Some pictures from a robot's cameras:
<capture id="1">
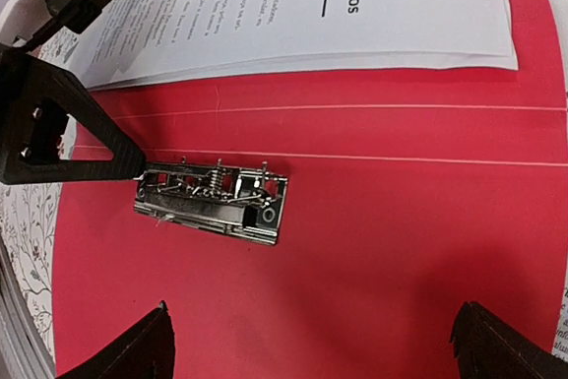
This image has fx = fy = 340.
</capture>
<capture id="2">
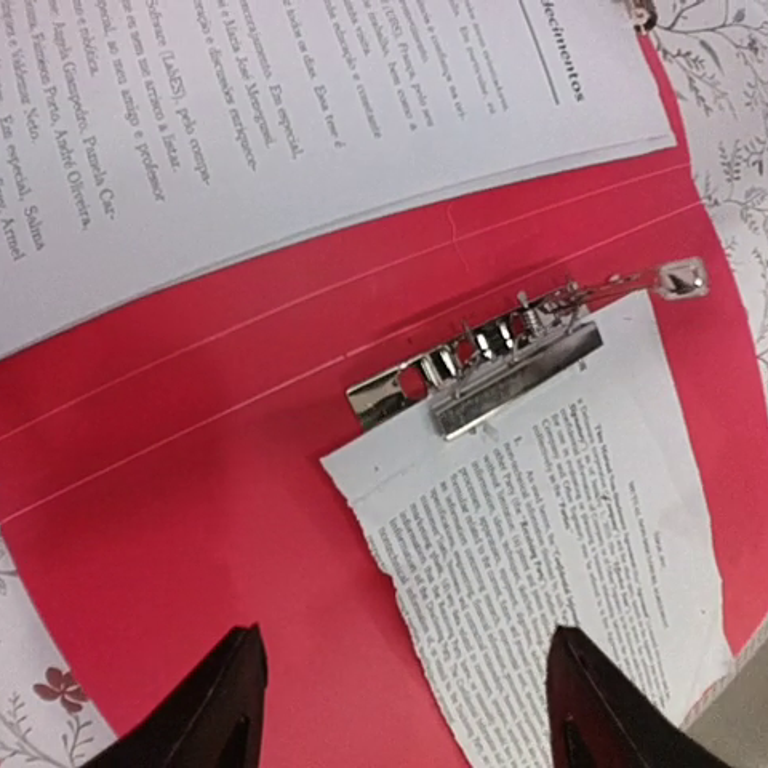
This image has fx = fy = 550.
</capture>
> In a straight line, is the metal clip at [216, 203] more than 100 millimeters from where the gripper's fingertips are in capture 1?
no
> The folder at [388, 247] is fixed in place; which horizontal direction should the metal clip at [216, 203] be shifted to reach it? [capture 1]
right
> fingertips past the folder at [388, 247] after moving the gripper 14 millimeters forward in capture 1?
no
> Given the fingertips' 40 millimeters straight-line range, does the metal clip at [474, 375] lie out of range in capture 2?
yes
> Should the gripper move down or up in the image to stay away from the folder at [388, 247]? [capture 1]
down
